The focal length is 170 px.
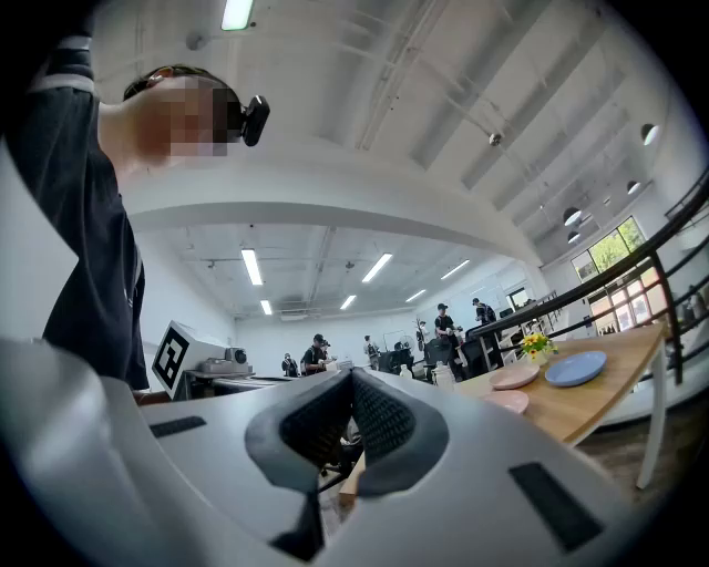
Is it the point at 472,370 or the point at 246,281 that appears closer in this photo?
the point at 472,370

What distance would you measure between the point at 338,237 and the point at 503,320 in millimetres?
3091

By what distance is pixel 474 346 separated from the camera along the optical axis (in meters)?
1.59

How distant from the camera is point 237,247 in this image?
2.78 m

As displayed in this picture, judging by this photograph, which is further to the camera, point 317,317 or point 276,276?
point 317,317

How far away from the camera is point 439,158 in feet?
7.64

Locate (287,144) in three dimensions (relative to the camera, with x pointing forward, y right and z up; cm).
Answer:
(140.7, -71.9, 155.6)

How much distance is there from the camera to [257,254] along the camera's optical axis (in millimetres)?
3142

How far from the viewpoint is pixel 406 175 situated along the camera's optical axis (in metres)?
1.97

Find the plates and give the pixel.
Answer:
(576,369)

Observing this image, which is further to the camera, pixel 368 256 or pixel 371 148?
pixel 368 256

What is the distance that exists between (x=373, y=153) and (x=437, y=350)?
3.12 metres

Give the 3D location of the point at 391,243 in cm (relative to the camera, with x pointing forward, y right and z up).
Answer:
(400.8, 93.5, 111.6)

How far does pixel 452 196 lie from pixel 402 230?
1659mm

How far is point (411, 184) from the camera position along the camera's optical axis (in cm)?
190.1

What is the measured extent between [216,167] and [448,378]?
2.22 metres

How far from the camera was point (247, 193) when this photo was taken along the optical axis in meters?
1.00

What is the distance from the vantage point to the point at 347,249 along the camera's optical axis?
3.88 m
